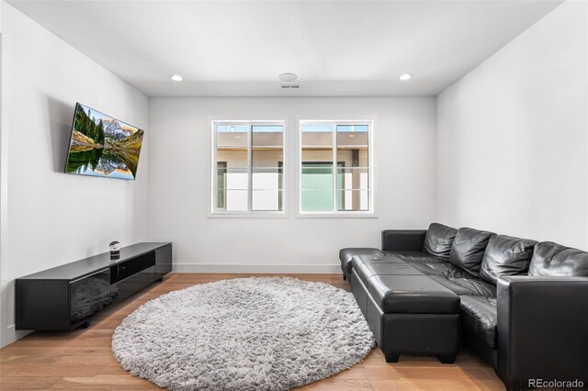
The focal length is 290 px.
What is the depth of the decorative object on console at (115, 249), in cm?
323.2
